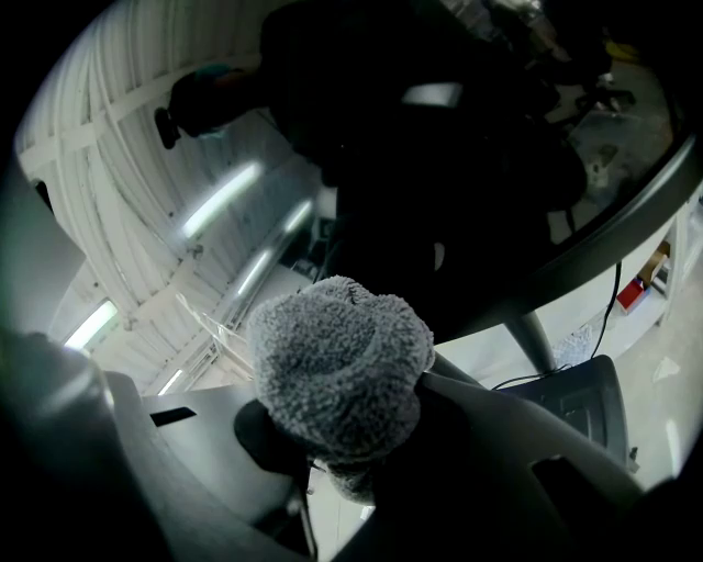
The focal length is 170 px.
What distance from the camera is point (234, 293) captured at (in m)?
3.533

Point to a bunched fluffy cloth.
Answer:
[341, 368]

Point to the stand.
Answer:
(582,401)
